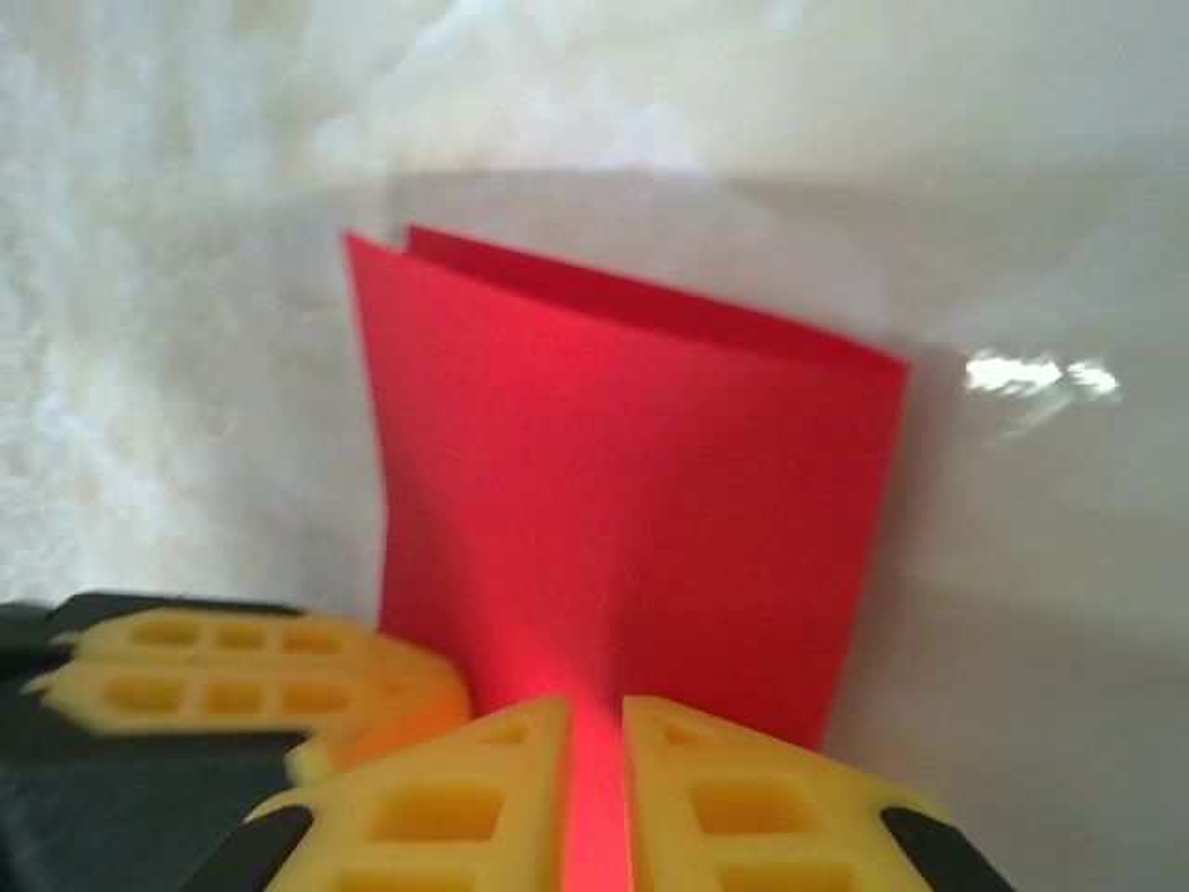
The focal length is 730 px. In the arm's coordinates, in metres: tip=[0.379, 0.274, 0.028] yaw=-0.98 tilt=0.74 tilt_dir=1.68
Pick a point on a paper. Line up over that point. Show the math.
Paper: at (632, 484)
Spot straight below the gripper: (660, 691)
Error right in the image ≈ -0.004 m
Error up in the image ≈ 0.030 m
Image right, in the arm's axes = (cos(yaw), sin(yaw)) = (cos(-0.98), sin(-0.98)) = (0.557, -0.830)
Image up, in the arm's axes = (-sin(yaw), cos(yaw)) = (0.830, 0.557)
Move = error right × image right + error up × image up = -0.004 × (0.557, -0.830) + 0.030 × (0.830, 0.557) = (0.023, 0.020) m
Target = tip + move = (0.379, 0.274) + (0.023, 0.020) = (0.402, 0.294) m
Distance to move = √(0.023² + 0.020²) = 0.030 m
Lined up to begin with (within 0.02 m)? 0.030 ≥ 0.02, so no
